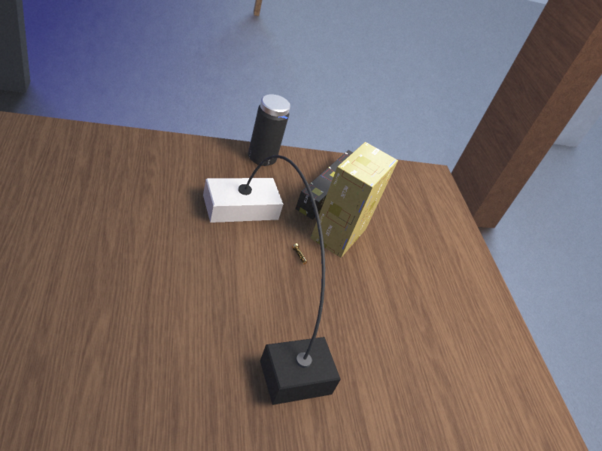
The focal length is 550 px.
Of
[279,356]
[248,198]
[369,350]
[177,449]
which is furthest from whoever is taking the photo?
[248,198]

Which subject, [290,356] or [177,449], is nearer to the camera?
[177,449]

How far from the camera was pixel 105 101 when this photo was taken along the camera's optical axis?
2.67 meters

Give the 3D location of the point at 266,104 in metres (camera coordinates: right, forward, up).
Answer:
(-0.063, 1.012, 0.224)

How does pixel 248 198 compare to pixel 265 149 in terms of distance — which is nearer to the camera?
pixel 248 198

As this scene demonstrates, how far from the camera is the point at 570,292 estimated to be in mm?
2511

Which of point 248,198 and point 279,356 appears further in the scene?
point 248,198

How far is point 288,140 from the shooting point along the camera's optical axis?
2812 millimetres

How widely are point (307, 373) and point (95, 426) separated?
0.886 feet

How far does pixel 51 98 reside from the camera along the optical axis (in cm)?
257.4

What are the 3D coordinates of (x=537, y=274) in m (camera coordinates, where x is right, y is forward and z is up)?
(1.096, 2.544, -0.228)

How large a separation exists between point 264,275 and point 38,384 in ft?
1.19

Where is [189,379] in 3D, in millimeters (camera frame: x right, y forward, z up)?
(-150, 735, -207)

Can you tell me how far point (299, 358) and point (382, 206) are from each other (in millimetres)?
453

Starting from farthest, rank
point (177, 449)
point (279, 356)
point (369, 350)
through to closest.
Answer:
point (369, 350), point (279, 356), point (177, 449)

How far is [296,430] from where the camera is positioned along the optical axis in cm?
72.3

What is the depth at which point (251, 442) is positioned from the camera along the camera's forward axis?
696 mm

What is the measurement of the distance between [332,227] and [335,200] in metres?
0.06

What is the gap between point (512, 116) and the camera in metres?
2.40

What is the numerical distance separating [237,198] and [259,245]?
0.292 feet

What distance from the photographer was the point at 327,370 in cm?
74.5

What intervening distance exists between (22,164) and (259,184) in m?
0.41

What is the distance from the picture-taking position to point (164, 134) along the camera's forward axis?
1093mm
